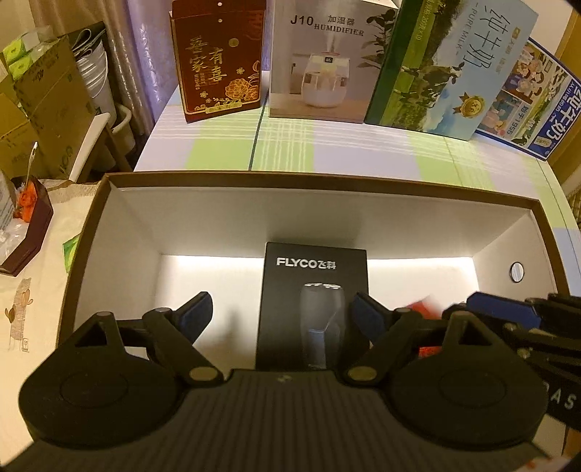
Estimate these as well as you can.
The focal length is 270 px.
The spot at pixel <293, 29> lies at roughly 22.9 cm from the camera.
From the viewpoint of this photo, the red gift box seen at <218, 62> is 26.6 cm away.
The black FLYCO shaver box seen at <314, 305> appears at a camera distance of 18.0 cm.
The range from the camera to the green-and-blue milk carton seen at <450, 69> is 25.2 cm.
